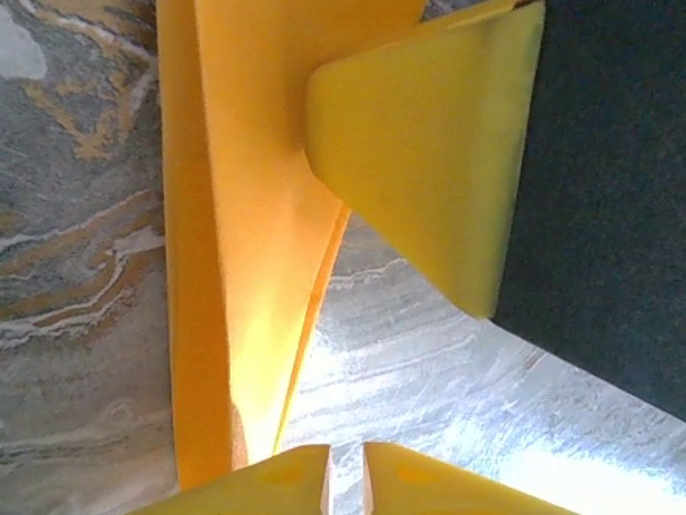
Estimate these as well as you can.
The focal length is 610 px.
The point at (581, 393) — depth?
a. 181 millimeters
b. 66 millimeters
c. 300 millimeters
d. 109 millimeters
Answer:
a. 181 millimeters
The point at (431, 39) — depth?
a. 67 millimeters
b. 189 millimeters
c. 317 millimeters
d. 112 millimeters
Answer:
a. 67 millimeters
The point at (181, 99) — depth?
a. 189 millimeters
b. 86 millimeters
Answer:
b. 86 millimeters
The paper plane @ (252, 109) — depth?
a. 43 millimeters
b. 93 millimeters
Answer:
b. 93 millimeters
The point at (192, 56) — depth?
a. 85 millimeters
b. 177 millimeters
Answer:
a. 85 millimeters
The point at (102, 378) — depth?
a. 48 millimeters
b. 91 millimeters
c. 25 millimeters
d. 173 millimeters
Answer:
b. 91 millimeters
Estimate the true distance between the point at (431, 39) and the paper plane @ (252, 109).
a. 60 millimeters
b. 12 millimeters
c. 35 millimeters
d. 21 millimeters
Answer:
c. 35 millimeters
